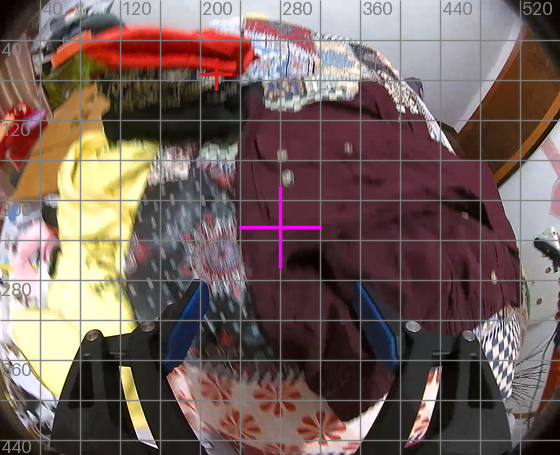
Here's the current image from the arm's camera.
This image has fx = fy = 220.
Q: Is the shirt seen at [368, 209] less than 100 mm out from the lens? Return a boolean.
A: False
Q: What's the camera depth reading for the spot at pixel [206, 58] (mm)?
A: 194 mm
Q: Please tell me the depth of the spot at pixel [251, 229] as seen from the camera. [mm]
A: 207 mm
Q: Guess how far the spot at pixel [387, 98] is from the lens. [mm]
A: 322 mm
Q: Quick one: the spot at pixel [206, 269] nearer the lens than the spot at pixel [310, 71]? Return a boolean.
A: True
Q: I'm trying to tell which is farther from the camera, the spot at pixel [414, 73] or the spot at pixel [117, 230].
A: The spot at pixel [414, 73]
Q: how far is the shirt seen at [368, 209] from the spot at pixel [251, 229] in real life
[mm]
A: 122 mm
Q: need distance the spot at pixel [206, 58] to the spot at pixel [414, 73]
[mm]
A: 1814 mm
